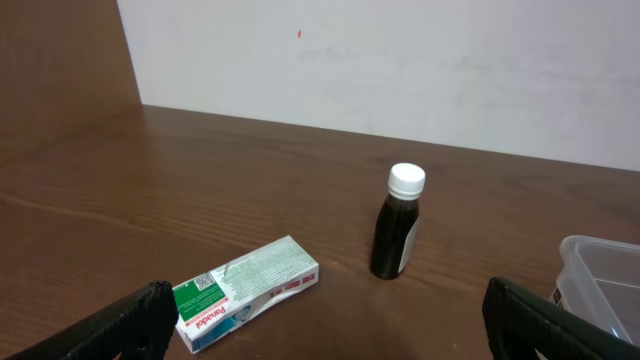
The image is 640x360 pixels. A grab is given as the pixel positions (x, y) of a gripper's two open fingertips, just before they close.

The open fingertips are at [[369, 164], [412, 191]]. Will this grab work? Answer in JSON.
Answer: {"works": false, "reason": "finger_hits_object"}

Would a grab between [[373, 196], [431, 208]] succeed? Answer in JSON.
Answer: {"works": true}

